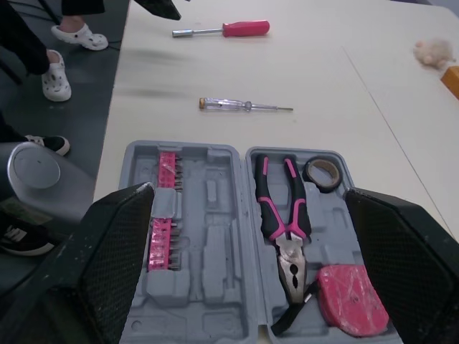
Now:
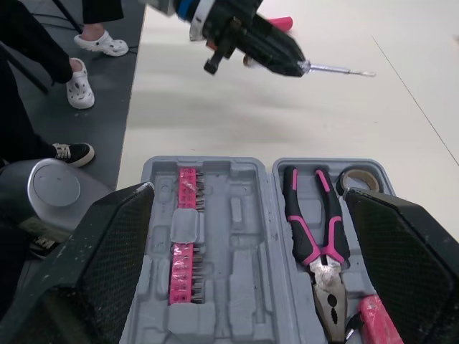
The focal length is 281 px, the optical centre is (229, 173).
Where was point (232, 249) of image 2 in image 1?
[206, 226]
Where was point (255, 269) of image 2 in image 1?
[227, 242]
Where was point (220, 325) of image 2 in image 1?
[194, 290]
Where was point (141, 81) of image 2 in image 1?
[124, 72]
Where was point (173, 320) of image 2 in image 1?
[151, 284]
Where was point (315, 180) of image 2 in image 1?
[284, 168]
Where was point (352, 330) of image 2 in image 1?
[310, 294]
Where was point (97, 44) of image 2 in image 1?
[75, 36]
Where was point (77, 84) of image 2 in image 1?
[54, 76]
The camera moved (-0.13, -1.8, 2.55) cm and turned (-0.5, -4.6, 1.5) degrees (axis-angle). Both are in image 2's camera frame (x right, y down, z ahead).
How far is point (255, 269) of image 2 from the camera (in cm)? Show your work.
In image 1: (227, 242)
Lens distortion: small
Without the rotation = (227, 242) rotated by (0.5, 4.6, -1.5) degrees = (251, 239)
Disparity in y = 239 - 269 = -30 px
Pixels from centre = 239 - 173 = 66 px
Depth = (focal length · move down - pixels from centre · move ahead) / disparity = (281 · (-1.8) - 66 · 2.55) / (-30) = (-505.8 - 168.3) / (-30) = -674.1 / (-30) = 22.5 cm
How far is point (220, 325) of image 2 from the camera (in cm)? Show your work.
In image 1: (194, 290)
Lens distortion: small
Without the rotation = (194, 290) rotated by (0.5, 4.6, -1.5) degrees = (220, 287)
Disparity in y = 287 - 325 = -38 px
Pixels from centre = 287 - 173 = 114 px
Depth = (focal length · move down - pixels from centre · move ahead) / disparity = (281 · (-1.8) - 114 · 2.55) / (-38) = (-505.8 - 290.7) / (-38) = -796.5 / (-38) = 21.0 cm
